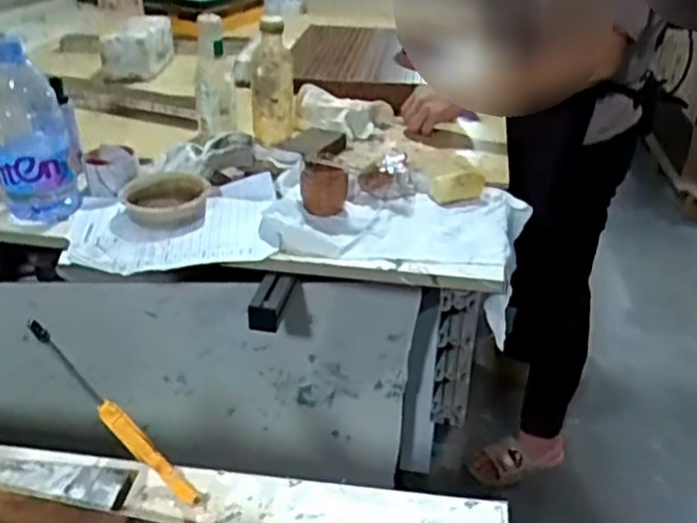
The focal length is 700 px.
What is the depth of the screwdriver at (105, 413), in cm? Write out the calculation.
Edge pixels: (27, 323), (198, 505)
True span parallel to the image plane ≈ 21.3 cm
Span in pixels = √((198 - 27)² + (505 - 323)²) = 250 px
Distance = focal length × true span / span in pixels = 700 × 21.3 / 250 = 59.6 cm
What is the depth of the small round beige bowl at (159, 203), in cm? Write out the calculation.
Edge pixels: (120, 197), (207, 197)
True span parallel to the image plane ≈ 12.8 cm
Span in pixels = 207 - 120 = 87 px
Distance = focal length × true span / span in pixels = 700 × 12.8 / 87 = 103.0 cm
